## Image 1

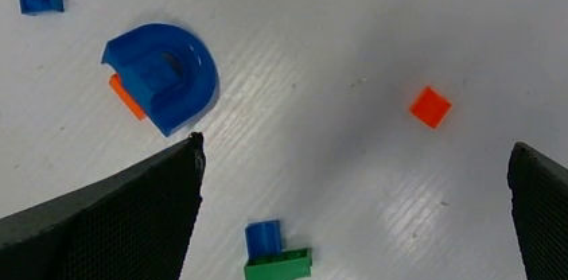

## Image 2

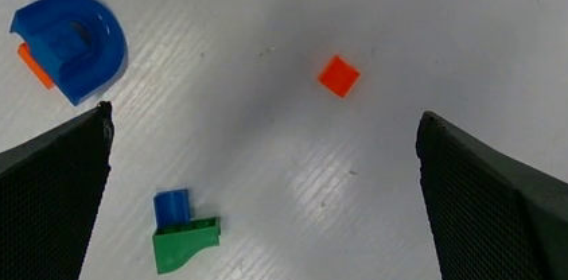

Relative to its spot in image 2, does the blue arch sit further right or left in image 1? right
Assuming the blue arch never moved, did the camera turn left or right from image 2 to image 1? left
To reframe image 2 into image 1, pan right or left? left
